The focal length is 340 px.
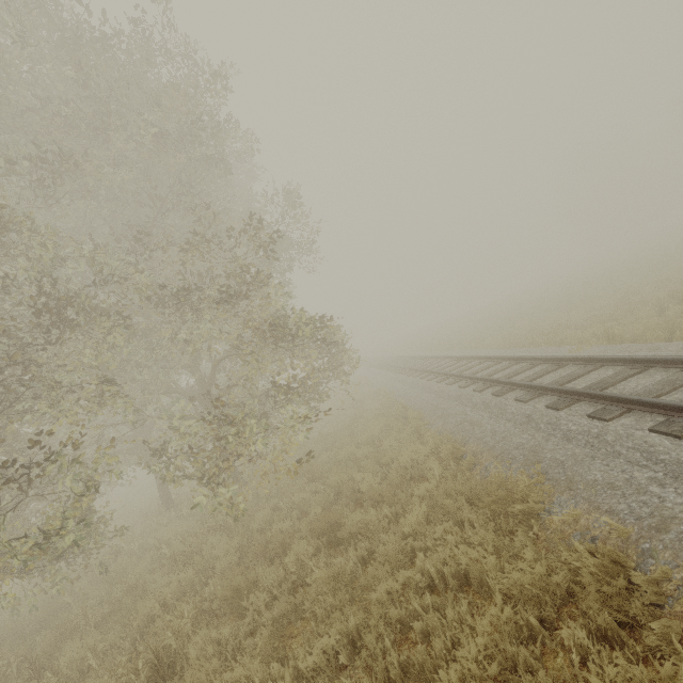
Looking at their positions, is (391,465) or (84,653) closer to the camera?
(84,653)

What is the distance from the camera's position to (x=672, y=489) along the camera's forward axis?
3.77m

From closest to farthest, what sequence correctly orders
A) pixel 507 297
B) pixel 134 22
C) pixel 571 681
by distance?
1. pixel 571 681
2. pixel 134 22
3. pixel 507 297

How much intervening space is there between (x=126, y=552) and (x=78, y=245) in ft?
29.4

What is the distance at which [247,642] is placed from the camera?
15.4 ft

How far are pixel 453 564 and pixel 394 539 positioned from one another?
1252 millimetres

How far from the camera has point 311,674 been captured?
3836mm

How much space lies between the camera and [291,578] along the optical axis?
18.1 ft

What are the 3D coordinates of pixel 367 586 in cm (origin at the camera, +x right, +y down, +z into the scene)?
(36, 333, 464)

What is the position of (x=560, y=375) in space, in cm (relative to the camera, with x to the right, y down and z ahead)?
(531, 81, 827)

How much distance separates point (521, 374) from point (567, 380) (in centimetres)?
208

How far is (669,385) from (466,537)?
4125mm

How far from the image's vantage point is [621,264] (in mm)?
27516

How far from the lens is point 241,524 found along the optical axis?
819cm

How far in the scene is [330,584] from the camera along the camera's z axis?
4.76 meters

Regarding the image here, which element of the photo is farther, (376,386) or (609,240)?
(609,240)

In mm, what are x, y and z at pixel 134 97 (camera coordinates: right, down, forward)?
(-5688, -6717, 9406)

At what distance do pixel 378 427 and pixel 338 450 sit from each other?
1.45 metres

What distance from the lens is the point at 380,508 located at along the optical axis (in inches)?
281

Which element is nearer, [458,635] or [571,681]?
[571,681]

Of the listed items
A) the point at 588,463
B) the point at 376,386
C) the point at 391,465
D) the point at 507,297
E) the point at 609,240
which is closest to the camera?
the point at 588,463

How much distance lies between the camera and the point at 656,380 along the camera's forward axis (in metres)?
5.99
